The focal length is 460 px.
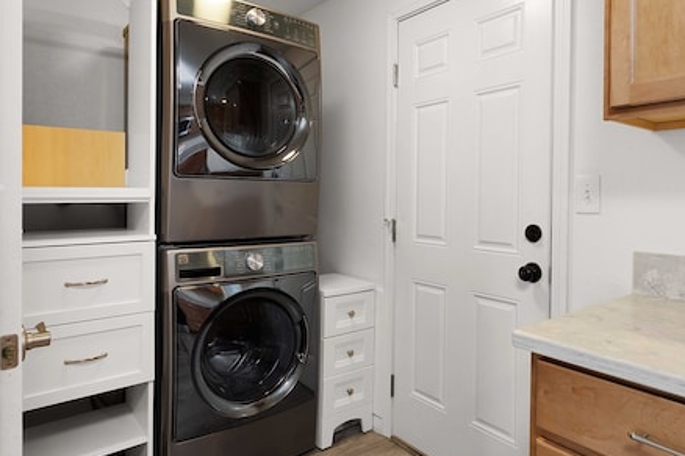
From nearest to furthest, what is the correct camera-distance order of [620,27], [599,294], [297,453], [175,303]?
1. [620,27]
2. [599,294]
3. [175,303]
4. [297,453]

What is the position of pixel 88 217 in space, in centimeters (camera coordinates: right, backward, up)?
(-117, -221, 5)

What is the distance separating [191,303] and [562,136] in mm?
1496

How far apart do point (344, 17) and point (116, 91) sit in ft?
4.18

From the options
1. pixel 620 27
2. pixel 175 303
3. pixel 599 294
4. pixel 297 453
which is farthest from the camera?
pixel 297 453

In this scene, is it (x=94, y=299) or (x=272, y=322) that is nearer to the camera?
(x=94, y=299)

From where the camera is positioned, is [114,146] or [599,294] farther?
[114,146]

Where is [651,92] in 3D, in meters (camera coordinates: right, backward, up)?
(0.77, -1.08, 0.34)

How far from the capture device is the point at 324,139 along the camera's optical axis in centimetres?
278

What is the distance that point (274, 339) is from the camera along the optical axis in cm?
210

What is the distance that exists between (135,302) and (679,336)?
168 centimetres

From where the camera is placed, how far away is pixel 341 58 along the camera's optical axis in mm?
2611

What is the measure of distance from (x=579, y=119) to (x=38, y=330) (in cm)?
161

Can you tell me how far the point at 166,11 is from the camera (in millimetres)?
1740

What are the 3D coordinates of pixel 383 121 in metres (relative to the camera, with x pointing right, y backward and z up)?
(0.22, -2.32, 0.55)

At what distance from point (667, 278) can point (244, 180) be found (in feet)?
5.05

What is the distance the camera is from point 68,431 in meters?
1.87

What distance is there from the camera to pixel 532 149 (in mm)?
1674

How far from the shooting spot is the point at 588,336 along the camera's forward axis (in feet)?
3.27

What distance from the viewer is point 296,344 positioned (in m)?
2.10

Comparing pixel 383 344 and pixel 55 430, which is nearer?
pixel 55 430

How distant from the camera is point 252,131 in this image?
1979 millimetres

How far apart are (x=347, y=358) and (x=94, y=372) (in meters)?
1.08
